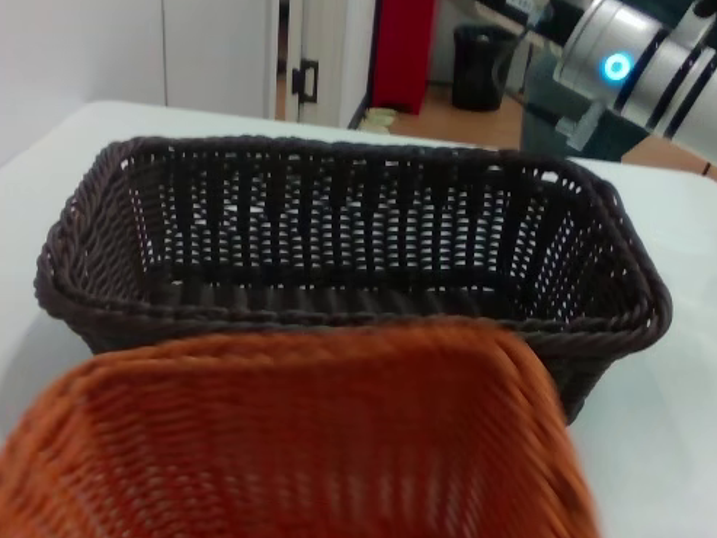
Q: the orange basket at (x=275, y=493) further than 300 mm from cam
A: yes
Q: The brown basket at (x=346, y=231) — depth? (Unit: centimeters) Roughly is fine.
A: 55
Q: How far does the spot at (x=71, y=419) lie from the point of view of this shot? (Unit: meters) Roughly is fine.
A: 0.32
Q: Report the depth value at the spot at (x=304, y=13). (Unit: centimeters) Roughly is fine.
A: 258
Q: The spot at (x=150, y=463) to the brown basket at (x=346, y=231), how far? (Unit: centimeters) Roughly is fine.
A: 24
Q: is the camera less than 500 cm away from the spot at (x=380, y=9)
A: yes
